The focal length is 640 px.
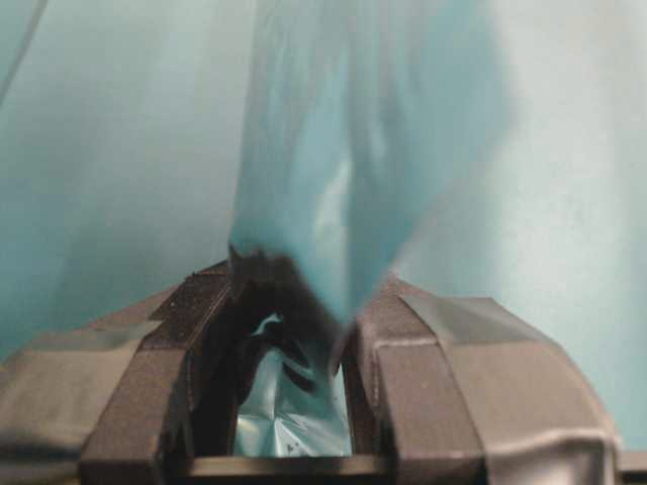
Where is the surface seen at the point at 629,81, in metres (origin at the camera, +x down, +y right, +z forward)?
(-0.051, 0.104, 0.209)

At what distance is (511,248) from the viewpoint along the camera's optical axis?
180mm

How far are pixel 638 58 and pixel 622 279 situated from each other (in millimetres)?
83

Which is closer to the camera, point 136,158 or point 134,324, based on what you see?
point 134,324

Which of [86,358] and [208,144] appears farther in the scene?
[208,144]

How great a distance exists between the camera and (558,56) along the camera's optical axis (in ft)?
0.691

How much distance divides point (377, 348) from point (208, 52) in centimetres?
13.5

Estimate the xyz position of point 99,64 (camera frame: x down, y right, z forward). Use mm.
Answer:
(-51, -62, 187)

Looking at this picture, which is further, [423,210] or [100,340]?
[423,210]

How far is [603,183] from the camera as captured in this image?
0.191 metres

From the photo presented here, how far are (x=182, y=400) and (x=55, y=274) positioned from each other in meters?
0.095

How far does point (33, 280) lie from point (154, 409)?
0.338ft

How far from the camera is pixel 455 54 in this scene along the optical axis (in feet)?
0.662

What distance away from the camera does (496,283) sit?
0.175m

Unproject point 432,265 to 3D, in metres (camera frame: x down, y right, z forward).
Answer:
(0.008, 0.034, 0.179)

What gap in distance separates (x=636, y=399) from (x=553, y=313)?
29 millimetres

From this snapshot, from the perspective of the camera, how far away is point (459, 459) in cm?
6.5

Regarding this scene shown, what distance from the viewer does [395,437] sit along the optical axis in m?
0.068

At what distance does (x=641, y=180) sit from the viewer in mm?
193

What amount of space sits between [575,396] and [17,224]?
14.3 centimetres

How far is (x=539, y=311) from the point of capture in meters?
0.172
